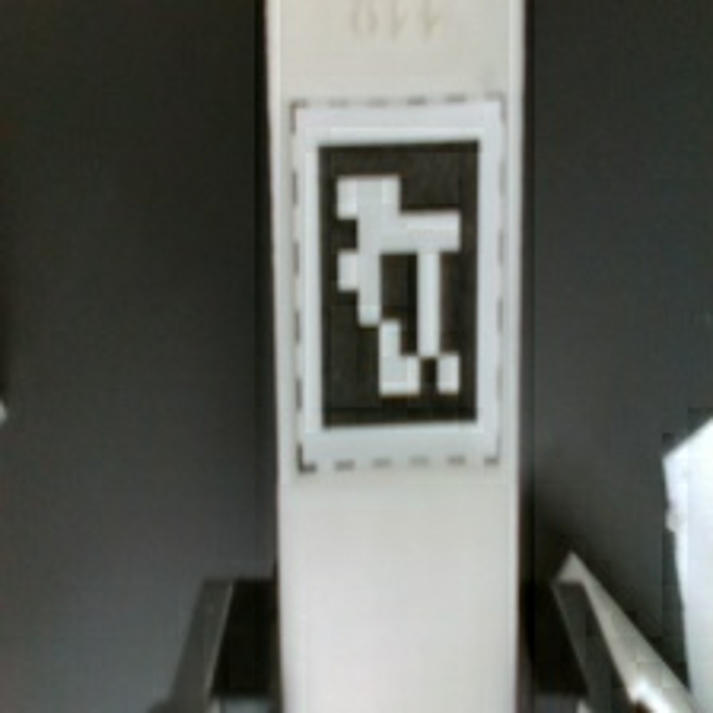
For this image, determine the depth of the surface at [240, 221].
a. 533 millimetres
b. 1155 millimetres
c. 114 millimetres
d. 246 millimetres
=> c.
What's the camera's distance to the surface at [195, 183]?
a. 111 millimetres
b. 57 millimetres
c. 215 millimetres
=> a.
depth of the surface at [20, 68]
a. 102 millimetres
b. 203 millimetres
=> a.
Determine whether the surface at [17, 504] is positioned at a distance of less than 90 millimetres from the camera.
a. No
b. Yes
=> a.
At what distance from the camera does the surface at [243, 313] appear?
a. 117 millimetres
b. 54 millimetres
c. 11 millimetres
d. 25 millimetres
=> a.
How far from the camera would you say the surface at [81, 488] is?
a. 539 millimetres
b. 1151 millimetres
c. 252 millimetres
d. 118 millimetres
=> d.
